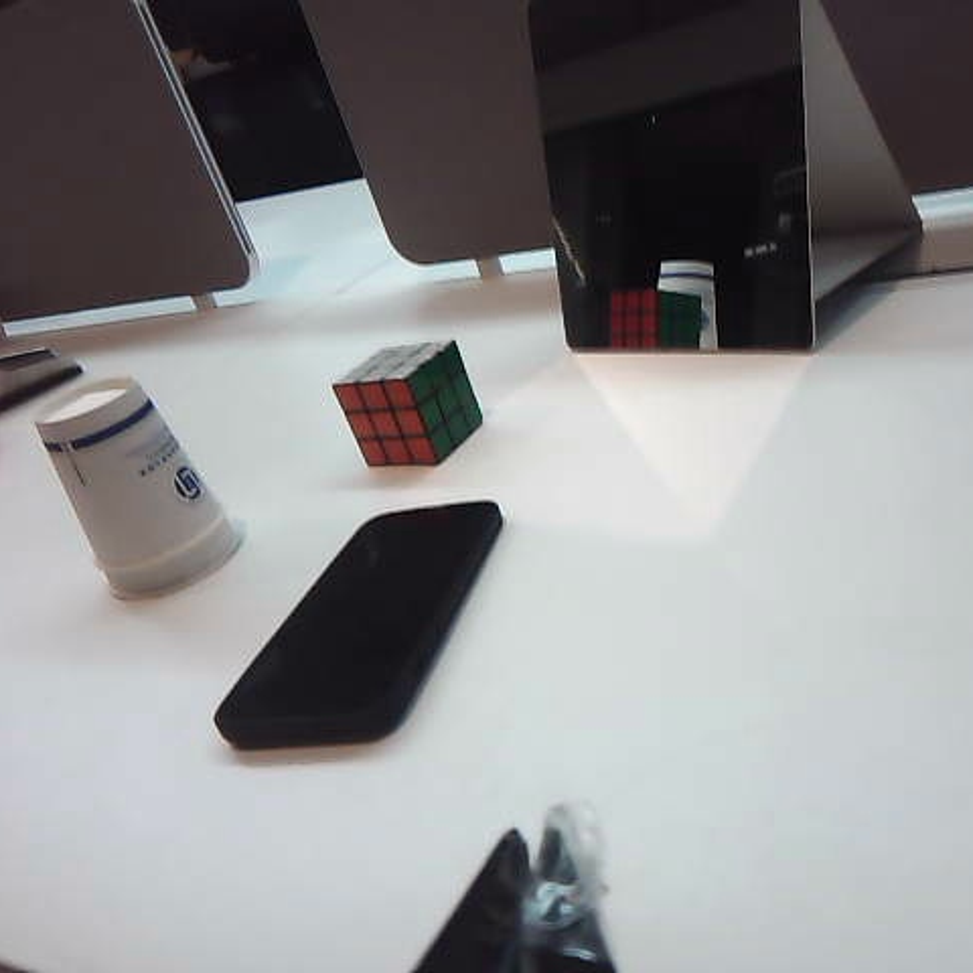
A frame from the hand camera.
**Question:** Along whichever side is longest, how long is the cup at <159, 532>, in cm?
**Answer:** 11.6 centimetres

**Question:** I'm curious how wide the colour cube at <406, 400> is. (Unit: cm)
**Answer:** 7.7 centimetres

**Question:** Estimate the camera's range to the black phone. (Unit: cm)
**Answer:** 38.1 centimetres

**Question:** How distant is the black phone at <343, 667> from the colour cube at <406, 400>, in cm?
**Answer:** 20.3 centimetres

